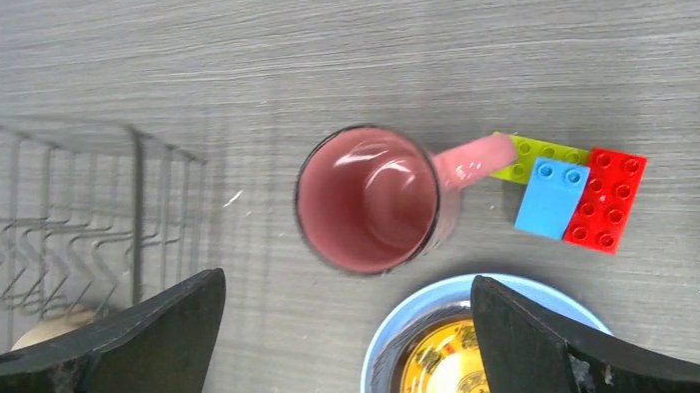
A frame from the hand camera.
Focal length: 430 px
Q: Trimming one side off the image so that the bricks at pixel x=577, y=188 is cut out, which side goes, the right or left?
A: Right.
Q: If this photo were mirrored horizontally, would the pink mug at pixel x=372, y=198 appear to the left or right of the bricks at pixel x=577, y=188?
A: Right.
